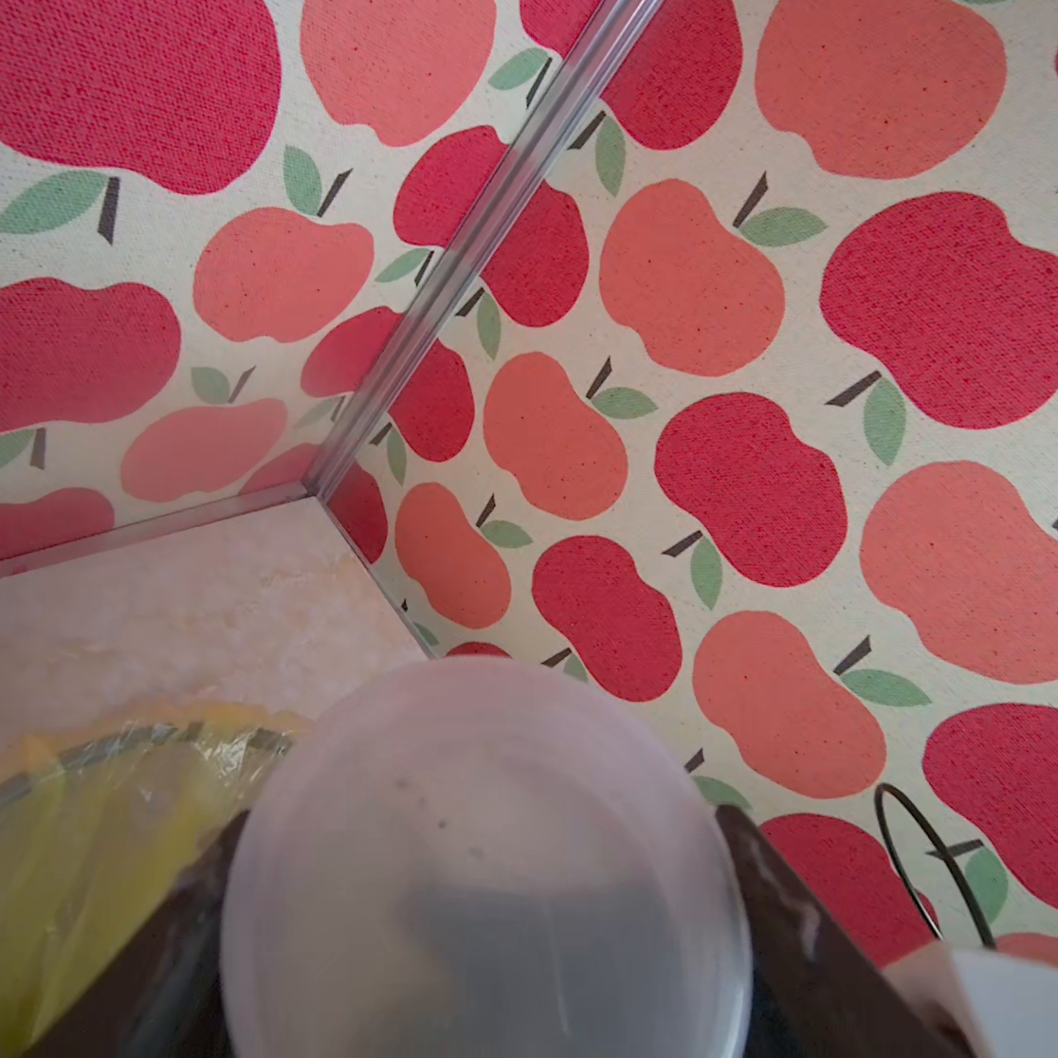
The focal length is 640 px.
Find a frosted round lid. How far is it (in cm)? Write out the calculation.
Pixel: (551, 885)
Endpoints: (235, 857), (728, 857)
Apparent size = 728 - 235 = 493 px
True size ≈ 6.1 cm
Distance = focal length * true size / apparent size = 640 * 6.1 / 493 = 7.9 cm
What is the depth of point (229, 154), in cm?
44.1
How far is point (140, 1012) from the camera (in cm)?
6.0
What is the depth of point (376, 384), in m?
0.785
